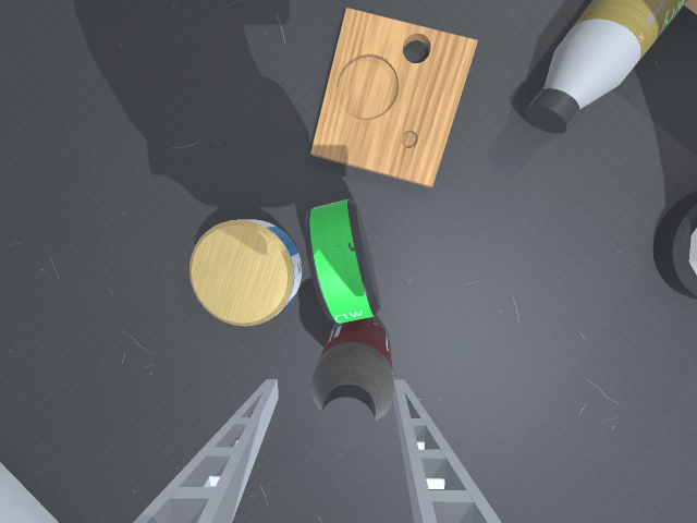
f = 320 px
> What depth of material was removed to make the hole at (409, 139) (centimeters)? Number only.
0.5
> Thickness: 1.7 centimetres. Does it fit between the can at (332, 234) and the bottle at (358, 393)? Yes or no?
no
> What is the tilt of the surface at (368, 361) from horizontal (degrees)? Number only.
59
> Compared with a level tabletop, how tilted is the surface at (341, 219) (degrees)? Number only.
44
